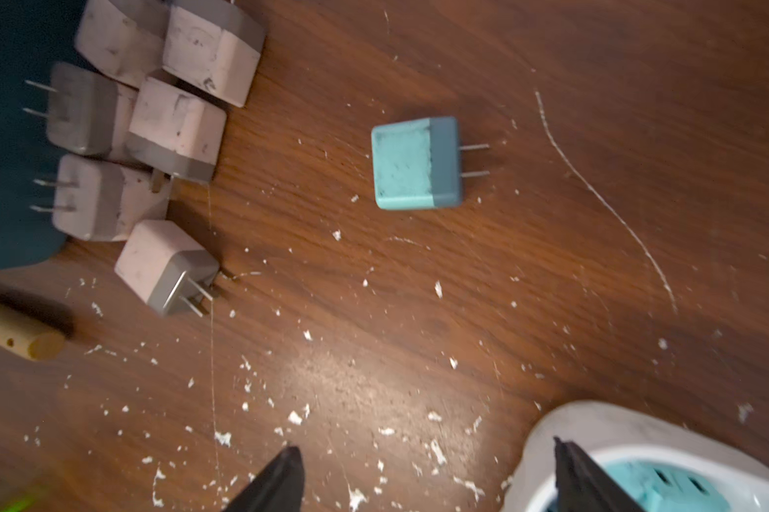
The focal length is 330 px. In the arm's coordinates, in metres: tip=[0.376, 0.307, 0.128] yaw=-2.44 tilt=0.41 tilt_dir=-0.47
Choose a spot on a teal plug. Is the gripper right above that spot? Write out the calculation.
Teal plug: at (418, 164)
Where the gripper would land: (441, 348)
Error right in the image: about -0.011 m
Error up in the image: about 0.097 m
Image right, in the arm's axes = (cos(yaw), sin(yaw)) = (cos(-2.44), sin(-2.44)) = (-0.764, -0.645)
Image up, in the arm's axes = (-sin(yaw), cos(yaw)) = (0.645, -0.764)
Move = error right * image right + error up * image up = -0.011 * (-0.764, -0.645) + 0.097 * (0.645, -0.764) = (0.071, -0.067) m
Target = tip + move = (0.376, 0.307) + (0.071, -0.067) = (0.447, 0.240) m
Length of the move = sqrt(0.071^2 + (-0.067)^2) = 0.098 m
Lined up (within 0.02 m)? 0.098 >= 0.02, so no
